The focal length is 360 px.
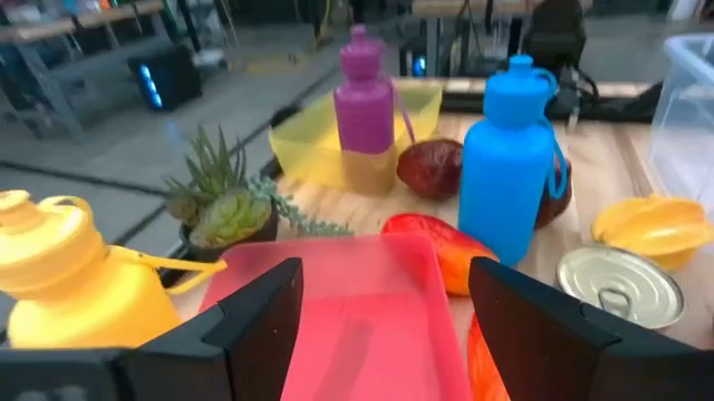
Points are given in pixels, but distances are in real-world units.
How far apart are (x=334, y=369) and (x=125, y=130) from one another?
138.97 inches

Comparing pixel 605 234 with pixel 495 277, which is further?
pixel 605 234

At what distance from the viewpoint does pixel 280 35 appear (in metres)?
5.213

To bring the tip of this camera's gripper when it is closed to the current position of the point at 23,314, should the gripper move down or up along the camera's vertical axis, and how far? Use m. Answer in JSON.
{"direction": "down", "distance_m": 0.038}

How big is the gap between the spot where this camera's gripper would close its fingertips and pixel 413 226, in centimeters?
24.3

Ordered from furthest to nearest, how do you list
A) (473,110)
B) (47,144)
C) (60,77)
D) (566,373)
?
(47,144), (60,77), (473,110), (566,373)

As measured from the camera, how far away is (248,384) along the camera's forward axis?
0.065 metres

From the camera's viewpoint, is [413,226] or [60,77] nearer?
[413,226]

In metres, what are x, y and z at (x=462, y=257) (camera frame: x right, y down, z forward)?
(0.091, 0.048, 0.320)

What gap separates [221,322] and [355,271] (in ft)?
0.913

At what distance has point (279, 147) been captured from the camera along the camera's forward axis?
1.679ft

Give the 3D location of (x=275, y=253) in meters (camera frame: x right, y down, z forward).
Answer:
(-0.076, 0.045, 0.327)

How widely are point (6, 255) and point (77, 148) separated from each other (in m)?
3.465

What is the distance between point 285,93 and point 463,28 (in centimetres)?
170.6

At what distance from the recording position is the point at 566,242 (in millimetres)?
381

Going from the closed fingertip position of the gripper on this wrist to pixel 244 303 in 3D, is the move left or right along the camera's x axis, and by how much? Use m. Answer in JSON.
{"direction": "left", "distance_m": 0.033}

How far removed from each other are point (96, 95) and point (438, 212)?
3.940 m

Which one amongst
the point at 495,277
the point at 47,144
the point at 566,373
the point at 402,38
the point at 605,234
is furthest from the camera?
the point at 402,38

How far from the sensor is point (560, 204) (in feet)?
1.232

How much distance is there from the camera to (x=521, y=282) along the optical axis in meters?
0.086

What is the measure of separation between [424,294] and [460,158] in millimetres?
175

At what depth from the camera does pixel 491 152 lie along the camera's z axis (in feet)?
0.963

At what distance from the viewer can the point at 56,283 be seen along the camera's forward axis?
0.572 feet

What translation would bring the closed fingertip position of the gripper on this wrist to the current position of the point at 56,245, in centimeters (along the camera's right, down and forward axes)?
(-15.4, 0.1, 6.0)

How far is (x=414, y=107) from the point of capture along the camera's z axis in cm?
65.5

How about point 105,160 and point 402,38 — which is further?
point 402,38

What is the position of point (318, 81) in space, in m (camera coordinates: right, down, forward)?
(-0.409, -1.221, 3.603)
